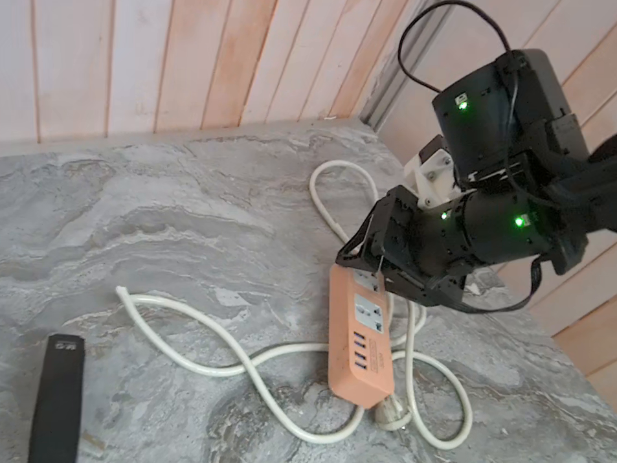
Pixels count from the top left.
Range to the surface at (x=127, y=436)? No need to be exact.
29 cm.
Which object lies further away from the lens, the surface at (x=246, y=48) or the orange power strip at (x=361, y=341)?
The surface at (x=246, y=48), it's more distant.
In three-dimensional space, how far apart are the surface at (x=246, y=48) and the black stapler at (x=57, y=419)? No need to be exact.
Roughly 46 cm in a straight line.
Which one is deeper in the image, the surface at (x=591, y=80) or the black stapler at (x=57, y=419)?
The more distant is the surface at (x=591, y=80).
What distance is the surface at (x=125, y=192) from the camera at? No need to be exact.
The camera is 44 cm from the surface at (x=125, y=192).
Guess how far the surface at (x=352, y=267) is from the lens. No need to be exact.
It's about 42 cm away.
